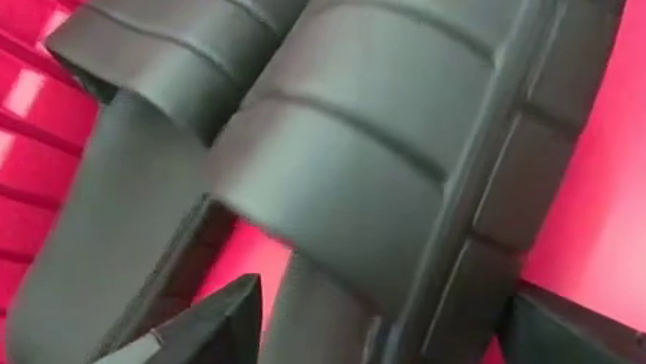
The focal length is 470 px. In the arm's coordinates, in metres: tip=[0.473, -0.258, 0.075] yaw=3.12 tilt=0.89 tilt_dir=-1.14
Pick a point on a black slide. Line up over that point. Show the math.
Black slide: at (391, 152)
Where the gripper would land: (376, 291)
Gap right in the picture: about 0.018 m
Gap up in the picture: about 0.015 m
Picture right, in the arm's axes = (cos(yaw), sin(yaw)) = (cos(3.12), sin(3.12)) = (-1.000, 0.022)
Picture up, in the arm's axes = (-sin(yaw), cos(yaw)) = (-0.022, -1.000)
Move = gap right * picture right + gap up * picture up = 0.018 * (-1.000, 0.022) + 0.015 * (-0.022, -1.000) = (-0.018, -0.015) m
Target = tip + move = (0.473, -0.258) + (-0.018, -0.015) = (0.455, -0.273) m
Length of the move = sqrt((-0.018)^2 + (-0.015)^2) = 0.023 m
Already lined up (within 0.02 m)? 0.023 >= 0.02, so no
